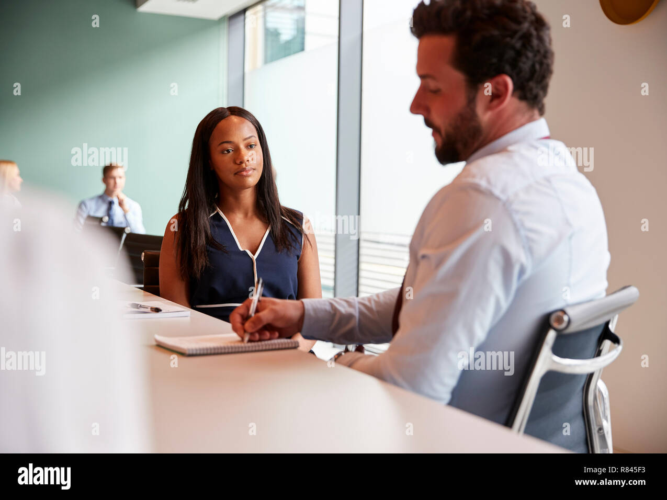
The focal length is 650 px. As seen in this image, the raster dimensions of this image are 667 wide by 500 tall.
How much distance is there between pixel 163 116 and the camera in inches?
290

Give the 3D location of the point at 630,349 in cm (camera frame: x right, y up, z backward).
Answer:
(126, -42, -275)

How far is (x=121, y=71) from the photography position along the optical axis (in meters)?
7.14

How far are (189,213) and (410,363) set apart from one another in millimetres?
1437

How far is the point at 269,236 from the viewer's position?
7.69 ft

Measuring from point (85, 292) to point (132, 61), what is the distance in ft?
24.2

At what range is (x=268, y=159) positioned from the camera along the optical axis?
2.47 meters

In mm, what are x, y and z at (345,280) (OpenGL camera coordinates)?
(93, -248, -5266)

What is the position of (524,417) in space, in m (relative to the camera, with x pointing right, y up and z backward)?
(0.30, -0.26, -1.02)

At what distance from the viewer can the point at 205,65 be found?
24.7 ft

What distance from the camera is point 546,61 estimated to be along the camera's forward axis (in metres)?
1.25

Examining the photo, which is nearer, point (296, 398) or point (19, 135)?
point (296, 398)

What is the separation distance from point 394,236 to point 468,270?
373cm

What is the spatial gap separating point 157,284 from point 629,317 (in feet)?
6.47

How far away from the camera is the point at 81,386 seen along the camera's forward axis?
1.34 ft

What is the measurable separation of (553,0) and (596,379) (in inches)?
95.3

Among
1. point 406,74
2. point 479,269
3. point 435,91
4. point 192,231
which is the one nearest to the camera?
point 479,269

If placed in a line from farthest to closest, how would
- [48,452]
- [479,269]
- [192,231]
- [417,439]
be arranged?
[192,231] → [479,269] → [417,439] → [48,452]

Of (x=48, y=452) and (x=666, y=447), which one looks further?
(x=666, y=447)

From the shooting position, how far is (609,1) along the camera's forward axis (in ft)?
9.07

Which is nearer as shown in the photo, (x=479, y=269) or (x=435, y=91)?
(x=479, y=269)

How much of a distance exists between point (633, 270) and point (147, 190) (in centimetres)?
570

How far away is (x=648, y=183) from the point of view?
2.67 metres
